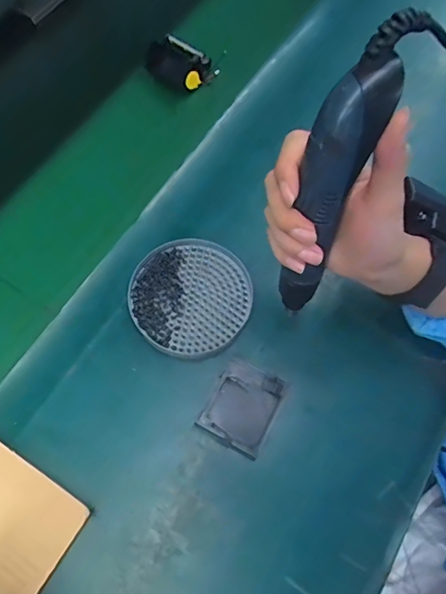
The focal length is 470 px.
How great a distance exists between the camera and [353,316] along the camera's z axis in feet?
1.46

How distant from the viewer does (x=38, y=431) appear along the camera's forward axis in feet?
1.34

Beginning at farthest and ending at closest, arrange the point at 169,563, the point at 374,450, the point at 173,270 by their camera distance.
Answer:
1. the point at 173,270
2. the point at 374,450
3. the point at 169,563

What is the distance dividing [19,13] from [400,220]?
0.58 meters

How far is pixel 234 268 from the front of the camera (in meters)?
0.46

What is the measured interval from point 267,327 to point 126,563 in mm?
231

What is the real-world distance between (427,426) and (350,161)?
26.3 cm

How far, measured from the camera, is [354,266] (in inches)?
13.99

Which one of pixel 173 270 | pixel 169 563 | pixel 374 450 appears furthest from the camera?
pixel 173 270

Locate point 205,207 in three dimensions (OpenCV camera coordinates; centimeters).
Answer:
(-1.9, -9.6, 49.9)

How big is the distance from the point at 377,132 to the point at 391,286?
142 mm

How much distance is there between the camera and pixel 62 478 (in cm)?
39.3

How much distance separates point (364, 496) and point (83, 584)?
0.782ft

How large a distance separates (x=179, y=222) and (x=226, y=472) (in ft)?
0.84

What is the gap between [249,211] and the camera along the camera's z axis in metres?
0.48

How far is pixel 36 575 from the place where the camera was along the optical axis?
35.2 cm

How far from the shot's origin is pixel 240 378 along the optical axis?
420mm

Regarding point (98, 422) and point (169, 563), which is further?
point (98, 422)

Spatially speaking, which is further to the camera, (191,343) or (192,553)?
(191,343)

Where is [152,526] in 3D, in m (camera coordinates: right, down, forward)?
(-0.058, 0.186, 0.378)

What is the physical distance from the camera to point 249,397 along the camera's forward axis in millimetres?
417

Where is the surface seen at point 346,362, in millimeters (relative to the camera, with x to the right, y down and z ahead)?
(118, 62, 443)

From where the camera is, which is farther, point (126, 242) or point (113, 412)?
point (126, 242)
